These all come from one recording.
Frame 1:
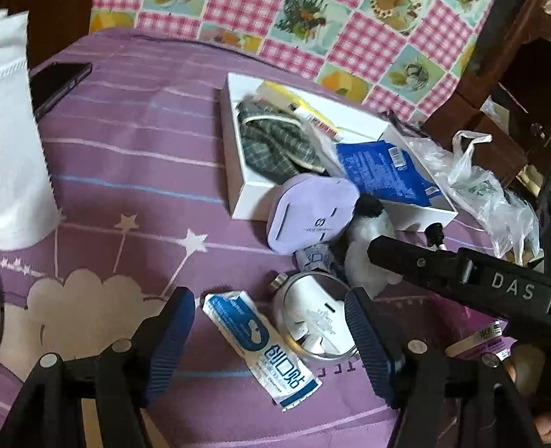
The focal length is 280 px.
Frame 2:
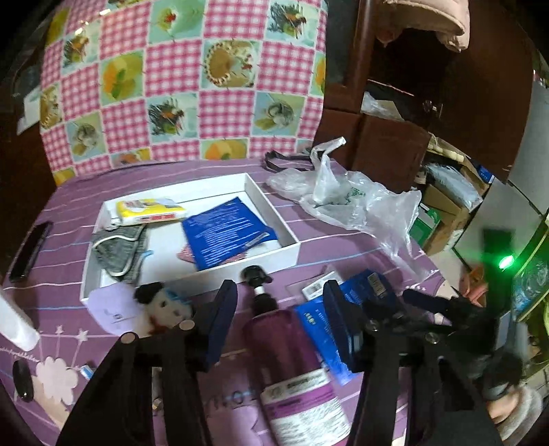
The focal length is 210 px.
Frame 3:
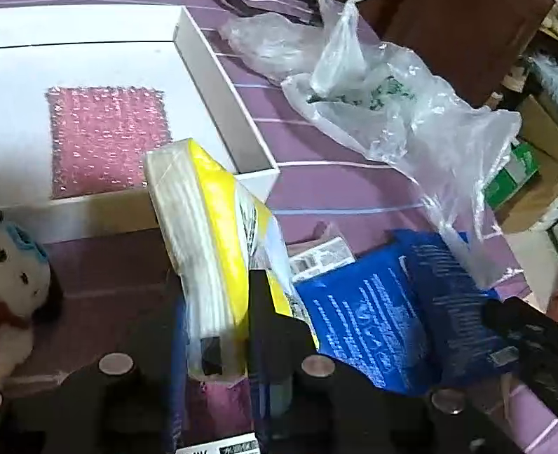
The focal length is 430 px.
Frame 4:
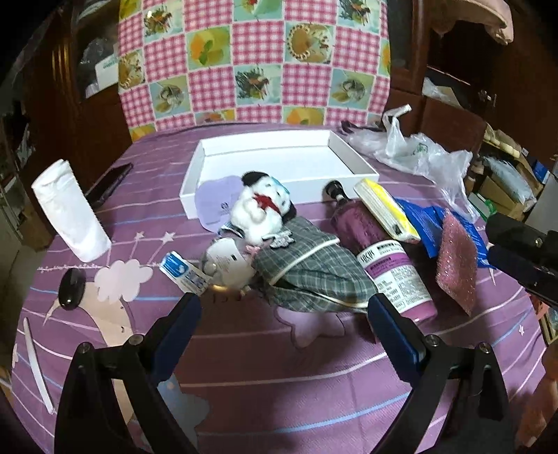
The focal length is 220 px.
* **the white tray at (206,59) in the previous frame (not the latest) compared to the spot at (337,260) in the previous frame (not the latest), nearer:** spot at (337,260) in the previous frame (not the latest)
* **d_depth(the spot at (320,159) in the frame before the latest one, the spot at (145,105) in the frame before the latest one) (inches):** 2.3
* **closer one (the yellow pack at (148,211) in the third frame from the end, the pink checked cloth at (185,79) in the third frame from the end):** yellow pack
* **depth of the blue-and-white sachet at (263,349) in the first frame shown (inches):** 5.5
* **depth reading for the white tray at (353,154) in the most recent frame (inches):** 13.0
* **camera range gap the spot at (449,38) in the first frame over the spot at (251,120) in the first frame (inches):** 5.8
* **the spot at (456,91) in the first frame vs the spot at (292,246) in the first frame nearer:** spot at (292,246) in the first frame
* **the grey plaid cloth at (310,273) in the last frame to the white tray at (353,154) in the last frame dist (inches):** 10.3
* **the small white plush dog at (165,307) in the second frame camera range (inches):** 6.2
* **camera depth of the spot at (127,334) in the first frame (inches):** 4.9
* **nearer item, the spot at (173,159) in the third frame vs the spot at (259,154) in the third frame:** spot at (173,159) in the third frame
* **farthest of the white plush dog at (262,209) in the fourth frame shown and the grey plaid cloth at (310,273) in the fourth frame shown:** white plush dog
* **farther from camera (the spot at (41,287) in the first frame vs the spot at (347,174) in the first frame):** spot at (347,174) in the first frame
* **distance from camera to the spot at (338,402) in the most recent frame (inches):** 4.8
